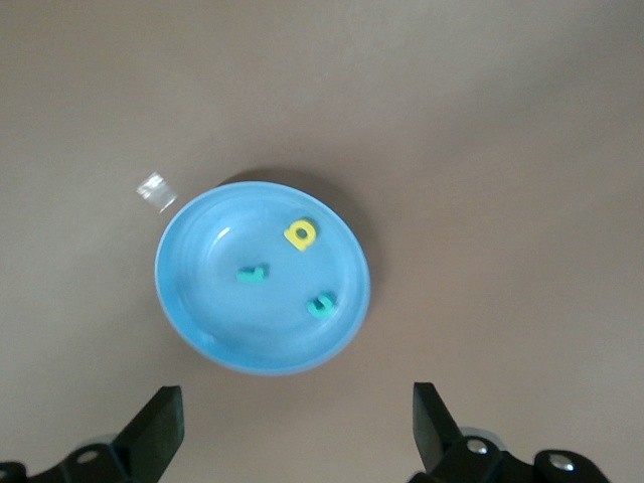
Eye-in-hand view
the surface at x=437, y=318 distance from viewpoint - 15.7 inches
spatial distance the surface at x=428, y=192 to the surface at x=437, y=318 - 5.2 inches
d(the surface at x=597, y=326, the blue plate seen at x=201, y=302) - 15.9 inches
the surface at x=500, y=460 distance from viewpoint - 3.9 inches
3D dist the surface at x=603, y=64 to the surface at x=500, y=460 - 13.5 inches
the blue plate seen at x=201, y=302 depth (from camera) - 15.1 inches
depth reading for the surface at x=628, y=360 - 16.3 inches
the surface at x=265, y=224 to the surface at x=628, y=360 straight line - 16.1 inches
